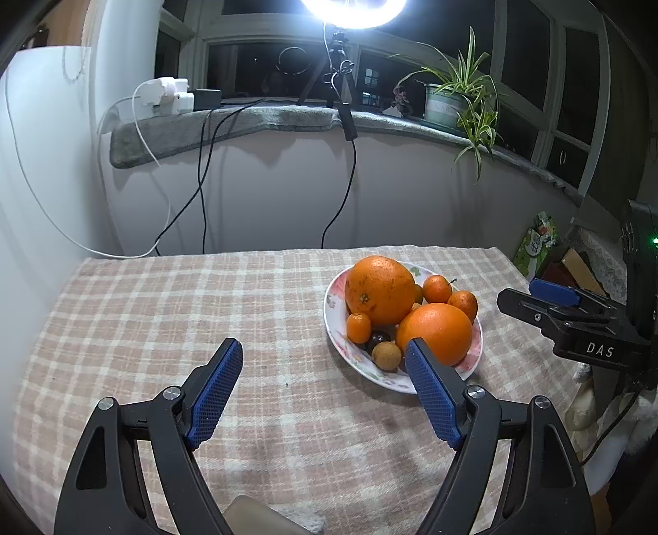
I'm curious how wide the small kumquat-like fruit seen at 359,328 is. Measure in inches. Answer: around 0.9 inches
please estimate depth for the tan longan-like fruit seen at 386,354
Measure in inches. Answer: around 7.9 inches
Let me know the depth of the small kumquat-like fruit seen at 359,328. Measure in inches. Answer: around 8.7 inches
